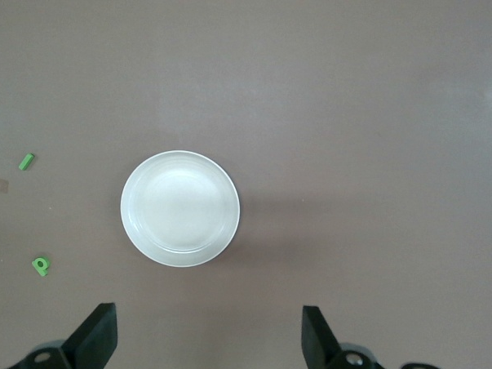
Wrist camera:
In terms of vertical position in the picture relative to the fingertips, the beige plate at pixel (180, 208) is further up.
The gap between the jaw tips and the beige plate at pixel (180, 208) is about 39.2 centimetres.
